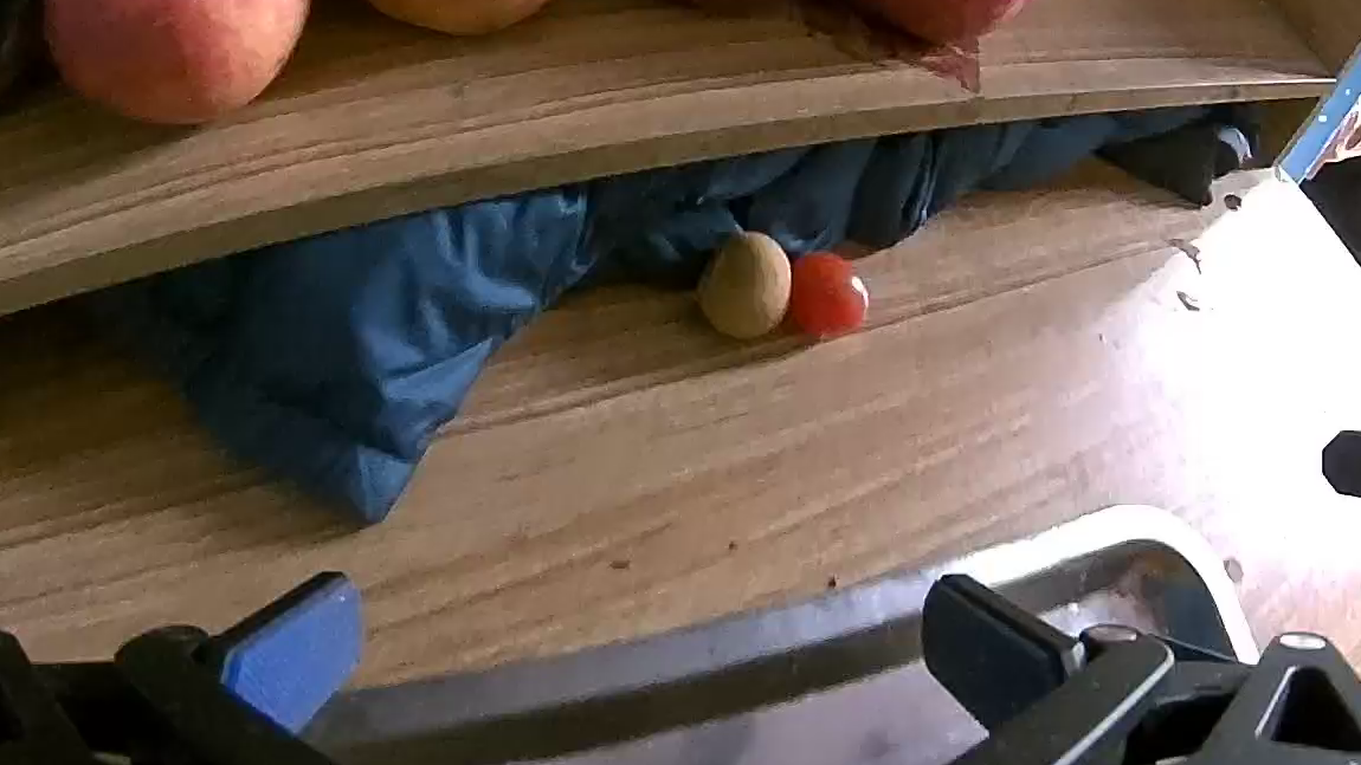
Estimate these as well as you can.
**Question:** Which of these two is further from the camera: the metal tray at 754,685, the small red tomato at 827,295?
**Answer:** small red tomato

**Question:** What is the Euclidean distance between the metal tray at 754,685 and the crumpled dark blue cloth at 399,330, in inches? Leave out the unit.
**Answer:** 4.6

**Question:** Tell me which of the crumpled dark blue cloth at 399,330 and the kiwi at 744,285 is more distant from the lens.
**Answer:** kiwi

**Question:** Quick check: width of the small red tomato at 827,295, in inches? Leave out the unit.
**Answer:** 0.9

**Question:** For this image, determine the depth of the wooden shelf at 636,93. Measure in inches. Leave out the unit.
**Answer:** 8.4

